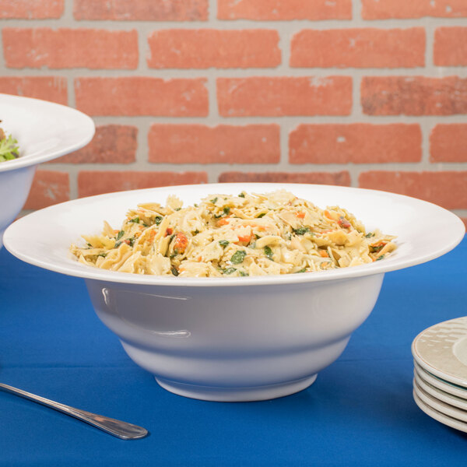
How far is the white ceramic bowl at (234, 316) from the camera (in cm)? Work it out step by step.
Endpoints: (2, 239), (462, 239)
Physical span ~ 35.0 cm
Apparent span = 462 - 2 = 460 px
Focal length ~ 1620 px
Depth = focal length * physical span / apparent span = 1620 * 35.0 / 460 = 123.3 cm
